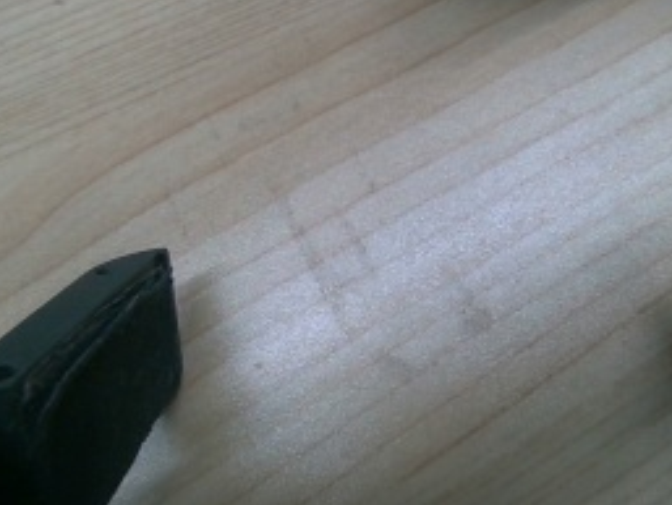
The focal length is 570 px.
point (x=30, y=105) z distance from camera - 122 millimetres
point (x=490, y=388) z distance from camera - 99 millimetres
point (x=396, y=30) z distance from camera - 119 millimetres
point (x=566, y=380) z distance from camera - 98 millimetres
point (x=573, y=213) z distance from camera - 105 millimetres
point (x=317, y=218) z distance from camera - 110 millimetres
